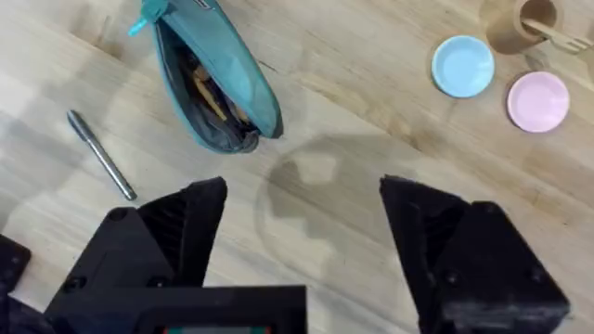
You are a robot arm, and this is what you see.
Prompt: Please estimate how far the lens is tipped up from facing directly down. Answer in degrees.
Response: 4

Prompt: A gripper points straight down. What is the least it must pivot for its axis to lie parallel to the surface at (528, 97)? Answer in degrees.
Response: 87

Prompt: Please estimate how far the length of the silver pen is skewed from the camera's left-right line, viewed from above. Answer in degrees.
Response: 55

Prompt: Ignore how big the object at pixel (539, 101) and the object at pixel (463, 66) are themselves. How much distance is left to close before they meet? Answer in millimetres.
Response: 30

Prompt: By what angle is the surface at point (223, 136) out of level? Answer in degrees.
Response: 54

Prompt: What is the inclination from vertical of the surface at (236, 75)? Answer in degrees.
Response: 75

